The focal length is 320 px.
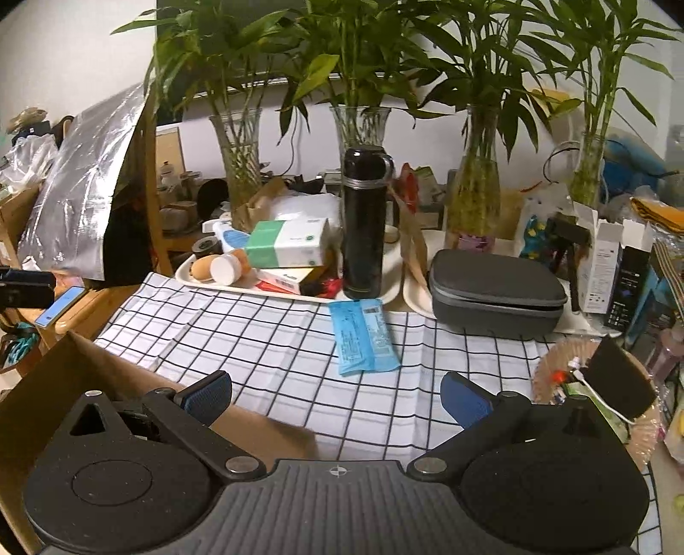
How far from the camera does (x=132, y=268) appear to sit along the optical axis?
68.6cm

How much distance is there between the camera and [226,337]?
18.05 inches

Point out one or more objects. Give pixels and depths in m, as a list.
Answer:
- cluttered basket [547, 376]: 0.348 m
- black flask [364, 222]: 0.445 m
- grey case [496, 286]: 0.406 m
- checked cloth [265, 342]: 0.450 m
- blue soft packet [364, 337]: 0.430 m
- green-and-white tissue pack [291, 243]: 0.505 m

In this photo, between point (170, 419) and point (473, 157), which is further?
point (473, 157)

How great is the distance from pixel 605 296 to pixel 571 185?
0.24 metres

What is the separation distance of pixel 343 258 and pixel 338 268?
54mm

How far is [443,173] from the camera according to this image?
0.97 metres

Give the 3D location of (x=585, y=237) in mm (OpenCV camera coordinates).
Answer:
(405, -98, 403)

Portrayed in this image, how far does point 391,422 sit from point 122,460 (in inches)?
12.73

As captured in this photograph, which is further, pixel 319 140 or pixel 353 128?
pixel 319 140

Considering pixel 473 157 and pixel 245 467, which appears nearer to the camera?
pixel 245 467

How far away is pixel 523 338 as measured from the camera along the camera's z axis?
41.9 cm

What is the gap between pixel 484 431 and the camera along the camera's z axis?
0.07 m

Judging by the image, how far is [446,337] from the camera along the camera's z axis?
441 mm

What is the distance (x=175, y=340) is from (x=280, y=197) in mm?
387

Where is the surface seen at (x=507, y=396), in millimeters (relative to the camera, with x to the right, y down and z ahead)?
(52, 31, 85)

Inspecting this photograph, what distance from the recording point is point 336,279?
551 millimetres

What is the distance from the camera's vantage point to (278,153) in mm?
1112
